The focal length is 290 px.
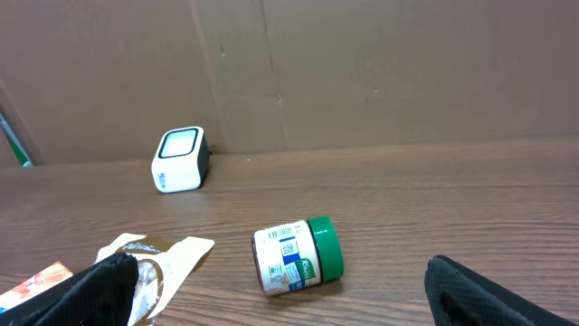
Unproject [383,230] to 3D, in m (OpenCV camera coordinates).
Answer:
(0.124, 0.088, 0.376)

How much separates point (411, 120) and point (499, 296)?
0.552 meters

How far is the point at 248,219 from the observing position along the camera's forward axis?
445 millimetres

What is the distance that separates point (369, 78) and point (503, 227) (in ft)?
1.082

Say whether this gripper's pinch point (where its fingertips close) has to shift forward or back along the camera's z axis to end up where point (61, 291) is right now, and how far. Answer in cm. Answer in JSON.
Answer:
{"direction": "back", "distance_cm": 2.8}

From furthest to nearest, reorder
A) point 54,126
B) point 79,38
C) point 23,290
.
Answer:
1. point 54,126
2. point 79,38
3. point 23,290

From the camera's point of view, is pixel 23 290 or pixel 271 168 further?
pixel 271 168

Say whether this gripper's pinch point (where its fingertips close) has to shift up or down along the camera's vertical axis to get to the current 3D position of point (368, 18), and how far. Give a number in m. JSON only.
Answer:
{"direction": "up", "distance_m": 0.284}

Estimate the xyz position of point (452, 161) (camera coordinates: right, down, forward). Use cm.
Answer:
(28.6, 0.0, 50.3)

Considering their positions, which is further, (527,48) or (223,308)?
(527,48)

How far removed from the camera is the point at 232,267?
0.359m

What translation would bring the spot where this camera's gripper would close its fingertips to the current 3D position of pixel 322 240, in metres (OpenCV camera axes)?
(0.035, 0.042, 0.194)

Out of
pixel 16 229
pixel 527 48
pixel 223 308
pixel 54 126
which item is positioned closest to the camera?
pixel 223 308

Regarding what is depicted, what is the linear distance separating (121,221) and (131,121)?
32.9 centimetres

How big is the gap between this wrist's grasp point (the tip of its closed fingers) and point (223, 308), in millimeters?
252

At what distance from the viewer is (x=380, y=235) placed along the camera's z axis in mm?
368

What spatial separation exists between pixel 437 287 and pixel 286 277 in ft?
0.691

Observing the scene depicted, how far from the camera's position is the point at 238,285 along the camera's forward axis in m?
0.331

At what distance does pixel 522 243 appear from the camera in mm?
321

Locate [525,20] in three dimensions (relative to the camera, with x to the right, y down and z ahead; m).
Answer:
(0.377, -0.224, 0.460)

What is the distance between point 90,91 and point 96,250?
1.537 ft

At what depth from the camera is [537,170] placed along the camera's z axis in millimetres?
439

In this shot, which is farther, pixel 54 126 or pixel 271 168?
pixel 54 126

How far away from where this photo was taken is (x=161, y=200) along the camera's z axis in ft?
1.776

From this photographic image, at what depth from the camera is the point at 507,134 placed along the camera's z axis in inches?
21.35

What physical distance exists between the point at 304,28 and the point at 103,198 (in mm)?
513

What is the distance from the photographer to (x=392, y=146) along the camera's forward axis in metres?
0.593
